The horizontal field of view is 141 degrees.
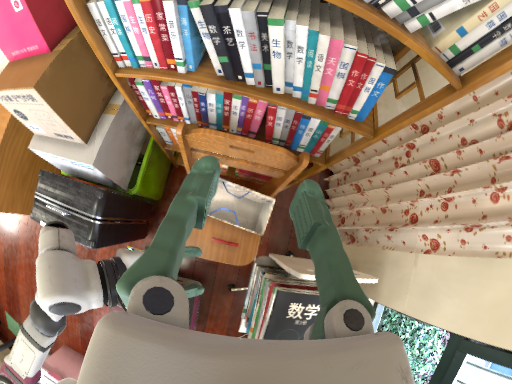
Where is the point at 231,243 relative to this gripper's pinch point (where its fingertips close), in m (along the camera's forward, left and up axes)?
(0.750, 0.108, -0.227)

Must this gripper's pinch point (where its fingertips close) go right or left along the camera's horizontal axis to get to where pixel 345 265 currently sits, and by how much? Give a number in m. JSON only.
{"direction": "right", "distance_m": 0.039}

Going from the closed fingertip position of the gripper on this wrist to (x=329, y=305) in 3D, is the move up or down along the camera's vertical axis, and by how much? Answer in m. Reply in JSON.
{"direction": "down", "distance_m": 0.046}

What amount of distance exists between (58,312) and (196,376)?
0.252m

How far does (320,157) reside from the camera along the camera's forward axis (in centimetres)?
77.9

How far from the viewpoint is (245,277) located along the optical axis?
1.339 meters

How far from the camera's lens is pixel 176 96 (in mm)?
531

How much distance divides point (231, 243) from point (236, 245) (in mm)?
24

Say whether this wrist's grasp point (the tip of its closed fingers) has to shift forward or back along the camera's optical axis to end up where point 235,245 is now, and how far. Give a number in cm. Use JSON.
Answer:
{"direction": "forward", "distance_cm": 75.1}

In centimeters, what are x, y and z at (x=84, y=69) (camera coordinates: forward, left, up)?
(40.6, 52.9, 37.8)

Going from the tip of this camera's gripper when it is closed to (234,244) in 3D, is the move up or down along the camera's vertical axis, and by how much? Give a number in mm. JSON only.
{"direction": "down", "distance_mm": 232}

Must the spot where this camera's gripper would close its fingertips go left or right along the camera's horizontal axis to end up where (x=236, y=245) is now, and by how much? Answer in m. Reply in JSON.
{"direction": "left", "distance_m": 0.086}

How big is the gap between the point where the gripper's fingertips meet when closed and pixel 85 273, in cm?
22.3

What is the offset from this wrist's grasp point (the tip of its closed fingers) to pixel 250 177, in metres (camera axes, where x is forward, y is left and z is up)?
(1.184, 0.036, 0.090)

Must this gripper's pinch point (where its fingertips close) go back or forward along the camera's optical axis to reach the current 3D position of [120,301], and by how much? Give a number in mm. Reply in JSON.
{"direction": "forward", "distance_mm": 43}

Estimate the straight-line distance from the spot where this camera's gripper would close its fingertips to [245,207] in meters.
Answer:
0.799

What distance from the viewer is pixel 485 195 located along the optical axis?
32.6cm

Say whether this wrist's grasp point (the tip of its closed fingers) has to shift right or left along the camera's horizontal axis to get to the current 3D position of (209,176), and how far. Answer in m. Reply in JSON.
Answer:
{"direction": "left", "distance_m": 0.026}

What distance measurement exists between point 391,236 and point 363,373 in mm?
870

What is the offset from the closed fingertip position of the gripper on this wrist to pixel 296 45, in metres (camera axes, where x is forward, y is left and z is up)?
(0.163, -0.071, 0.255)
